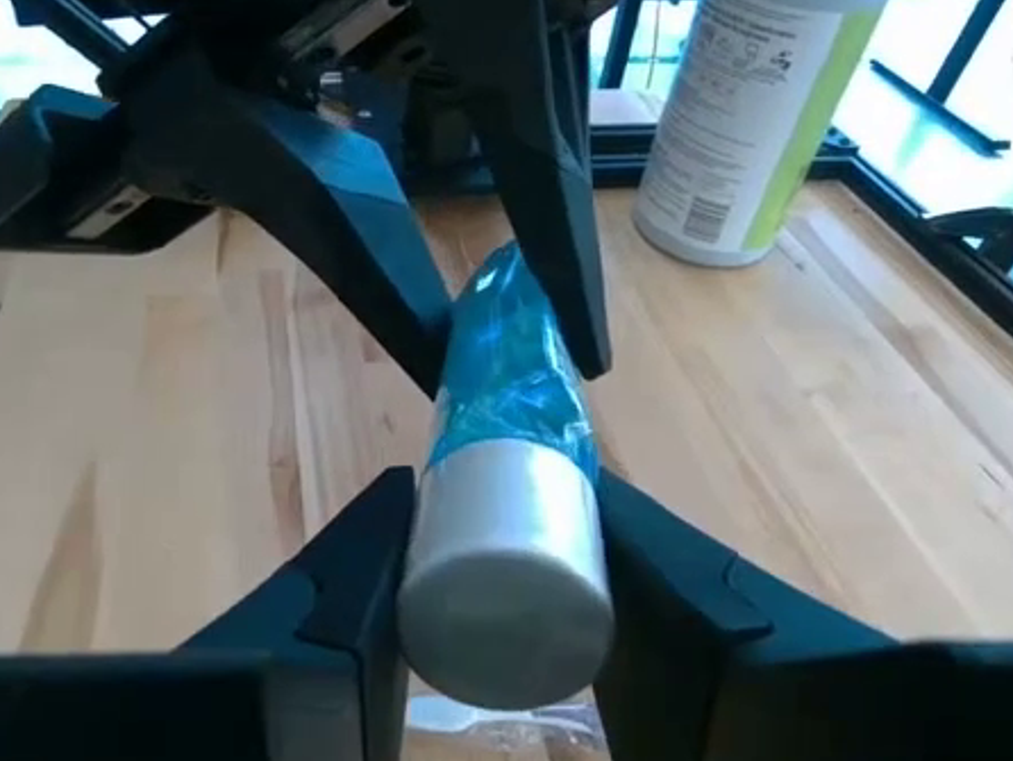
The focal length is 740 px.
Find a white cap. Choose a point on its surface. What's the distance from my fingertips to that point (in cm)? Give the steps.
Where the fingertips would meet: at (497, 489), depth ≈ 10.9 cm
White cap: at (505, 605), depth ≈ 7.2 cm
Forward = object depth - fingertip depth = 7.2 - 10.9 = -3.7 cm
Right of the fingertips ≈ -0.3 cm
Down from the fingertips ≈ 0.5 cm
Distance = sqrt(forward^2 + right^2 + down^2) = sqrt((-3.7)^2 + (-0.3)^2 + 0.5^2) = 3.7 cm
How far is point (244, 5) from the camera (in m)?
0.137
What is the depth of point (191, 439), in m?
0.394
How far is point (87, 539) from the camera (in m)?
0.347
